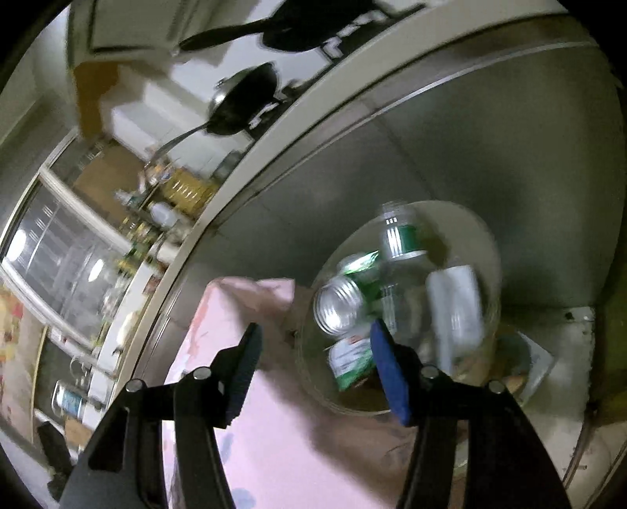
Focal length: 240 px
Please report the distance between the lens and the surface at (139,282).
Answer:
106.0 centimeters
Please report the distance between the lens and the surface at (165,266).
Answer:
109.7 centimeters
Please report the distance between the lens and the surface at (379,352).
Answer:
10.3 centimeters
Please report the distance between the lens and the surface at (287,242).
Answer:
69.3 centimeters
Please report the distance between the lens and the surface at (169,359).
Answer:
70.4 centimeters
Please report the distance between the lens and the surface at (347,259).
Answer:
27.6 centimeters
